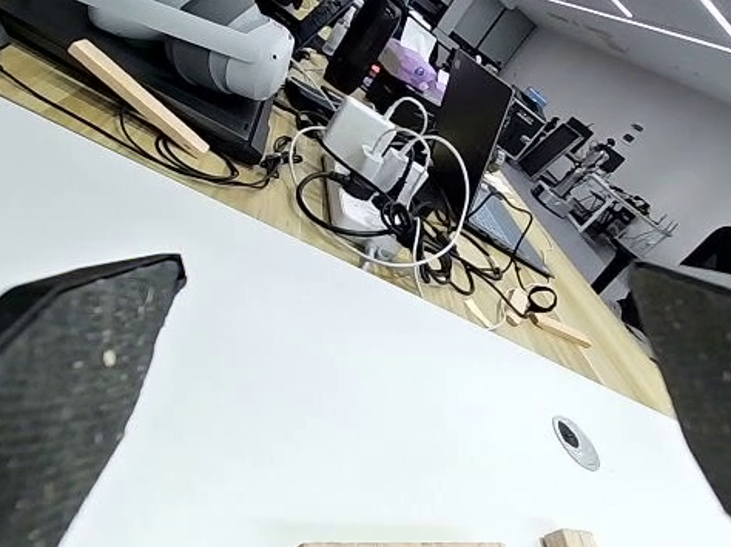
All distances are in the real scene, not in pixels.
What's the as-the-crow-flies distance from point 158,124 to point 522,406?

Somewhere around 16.9 in.

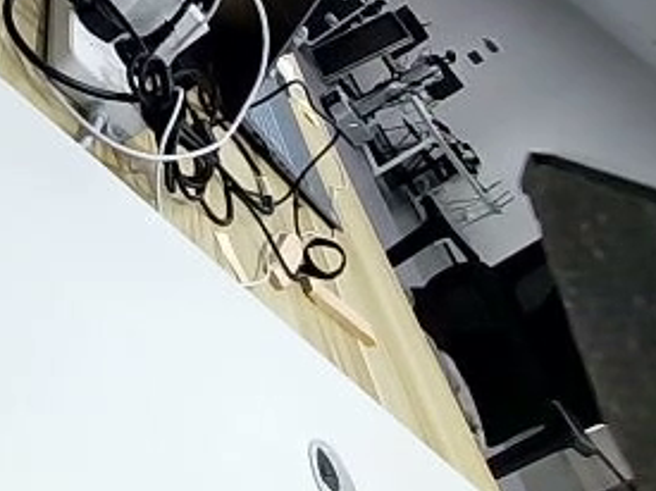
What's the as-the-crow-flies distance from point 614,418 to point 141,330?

Somewhere around 12.9 in.

